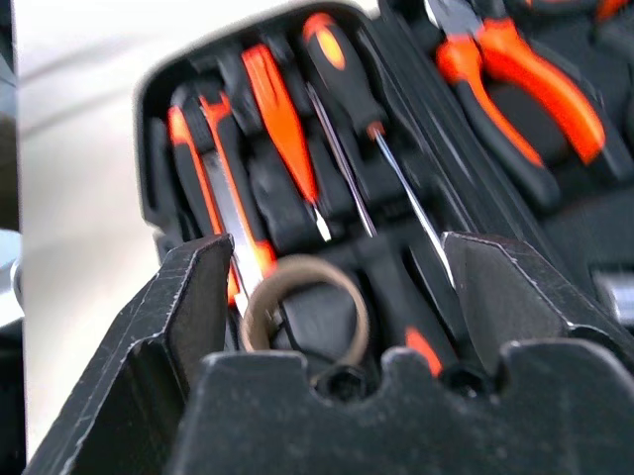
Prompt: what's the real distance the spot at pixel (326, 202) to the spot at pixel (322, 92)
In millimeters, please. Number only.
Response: 68

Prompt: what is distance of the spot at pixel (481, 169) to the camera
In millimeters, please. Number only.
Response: 176

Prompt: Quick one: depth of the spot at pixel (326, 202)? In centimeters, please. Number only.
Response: 18.1

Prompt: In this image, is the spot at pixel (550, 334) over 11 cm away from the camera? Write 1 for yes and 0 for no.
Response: 0

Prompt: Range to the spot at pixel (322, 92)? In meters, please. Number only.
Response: 0.210

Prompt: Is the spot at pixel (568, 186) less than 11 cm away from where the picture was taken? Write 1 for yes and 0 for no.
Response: 0

